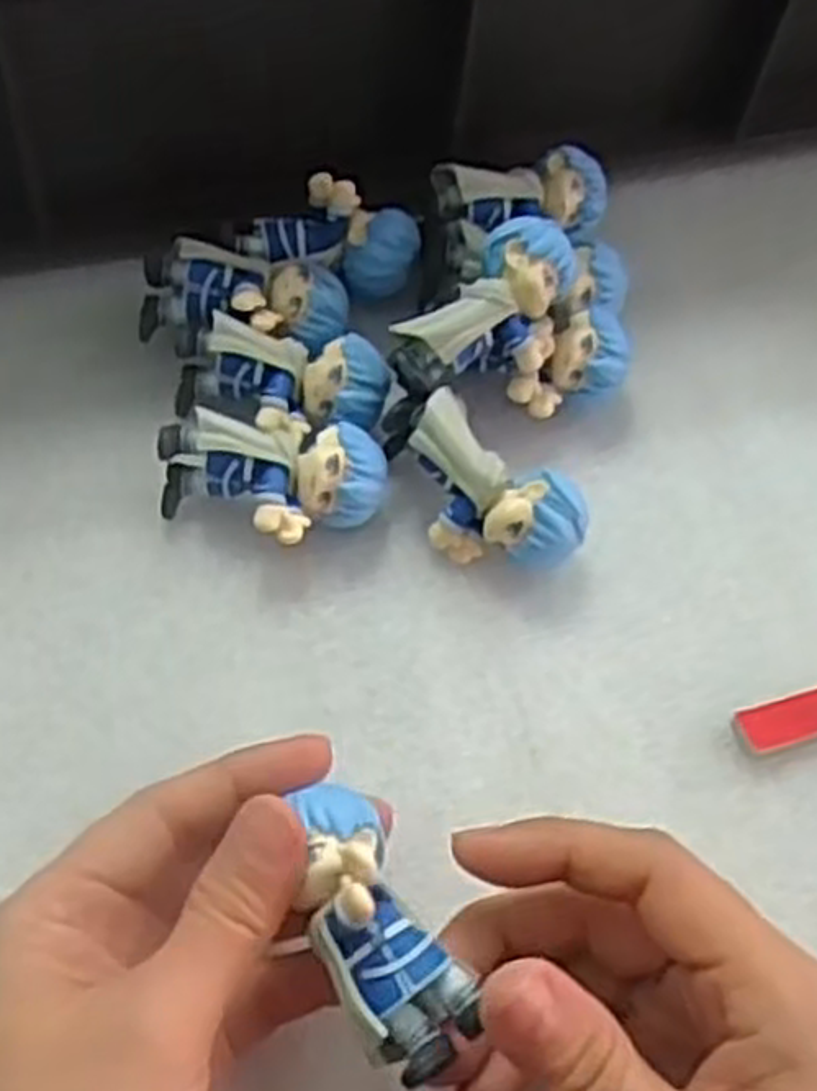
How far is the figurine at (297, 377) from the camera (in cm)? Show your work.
Edges: (182, 362), (391, 377)
Actual size ≈ 6.2 cm
Size in the image = √((391 - 182)² + (377 - 362)²) = 210 px
Focal length ≈ 1220 px
Depth = focal length · actual size / size in the image = 1220 · 6.2 / 210 = 36.0 cm
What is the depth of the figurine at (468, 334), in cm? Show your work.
Edges: (386, 439), (575, 256)
Actual size ≈ 7.5 cm
Size in the image = √((575 - 386)² + (439 - 256)²) = 263 px
Depth = focal length · actual size / size in the image = 1220 · 7.5 / 263 = 34.8 cm
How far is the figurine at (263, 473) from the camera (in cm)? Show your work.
Edges: (157, 457), (387, 489)
Actual size ≈ 6.6 cm
Size in the image = √((387 - 157)² + (489 - 457)²) = 232 px
Depth = focal length · actual size / size in the image = 1220 · 6.6 / 232 = 34.7 cm
